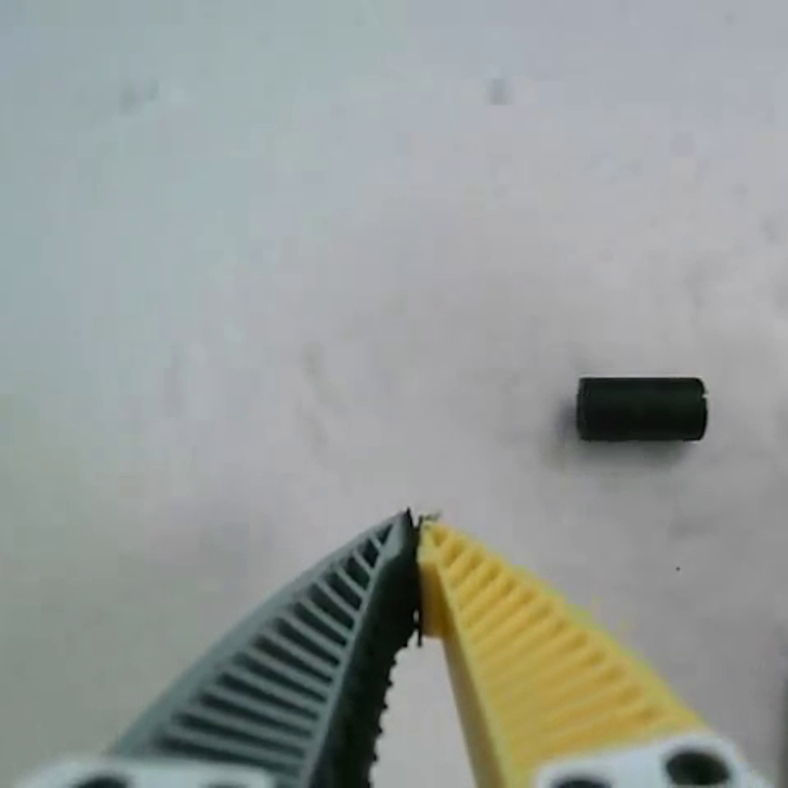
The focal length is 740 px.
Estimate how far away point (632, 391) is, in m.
0.219
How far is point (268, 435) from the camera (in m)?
0.247
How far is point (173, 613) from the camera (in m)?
0.227
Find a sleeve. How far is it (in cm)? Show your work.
Location: (641, 409)
Opposite edges: (575, 409), (708, 411)
Span in pixels = √((708 − 575)² + (411 − 409)²) = 133 px
True span ≈ 3.9 cm
Distance from the camera = focal length × true span ÷ span in pixels = 740 × 3.9 ÷ 133 = 21.7 cm
